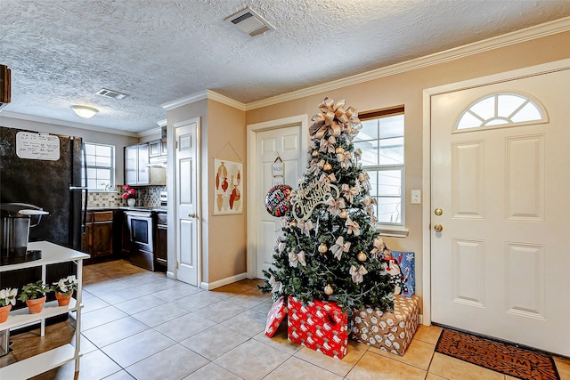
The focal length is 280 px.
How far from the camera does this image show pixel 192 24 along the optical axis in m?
2.04

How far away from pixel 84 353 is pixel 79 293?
58 centimetres

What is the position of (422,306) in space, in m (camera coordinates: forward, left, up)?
(2.50, -1.23, -1.04)

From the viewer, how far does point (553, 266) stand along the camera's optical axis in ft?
6.59

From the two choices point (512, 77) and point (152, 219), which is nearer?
point (512, 77)

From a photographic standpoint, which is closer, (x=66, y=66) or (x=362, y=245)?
(x=362, y=245)

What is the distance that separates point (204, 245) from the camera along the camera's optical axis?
3.42 metres

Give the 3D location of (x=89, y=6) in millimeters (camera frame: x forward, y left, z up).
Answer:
(1831, 1282, 1203)

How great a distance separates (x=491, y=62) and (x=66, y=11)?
124 inches

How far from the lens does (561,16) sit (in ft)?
6.32

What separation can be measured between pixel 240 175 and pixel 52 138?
6.55 feet

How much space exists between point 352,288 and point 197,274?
213cm

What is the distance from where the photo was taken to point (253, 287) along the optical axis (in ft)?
11.3

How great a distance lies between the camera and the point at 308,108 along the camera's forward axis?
331 centimetres

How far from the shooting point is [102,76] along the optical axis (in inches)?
116

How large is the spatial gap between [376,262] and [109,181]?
547 cm

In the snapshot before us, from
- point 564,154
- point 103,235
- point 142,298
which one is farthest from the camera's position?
point 103,235

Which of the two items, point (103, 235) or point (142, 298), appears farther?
point (103, 235)

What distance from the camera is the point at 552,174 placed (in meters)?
2.02

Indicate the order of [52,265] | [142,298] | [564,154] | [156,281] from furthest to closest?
[156,281] > [142,298] > [52,265] > [564,154]

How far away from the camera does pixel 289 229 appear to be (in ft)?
7.78

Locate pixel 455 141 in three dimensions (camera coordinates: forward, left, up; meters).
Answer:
(2.38, -1.45, 0.41)

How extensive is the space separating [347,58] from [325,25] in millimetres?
566
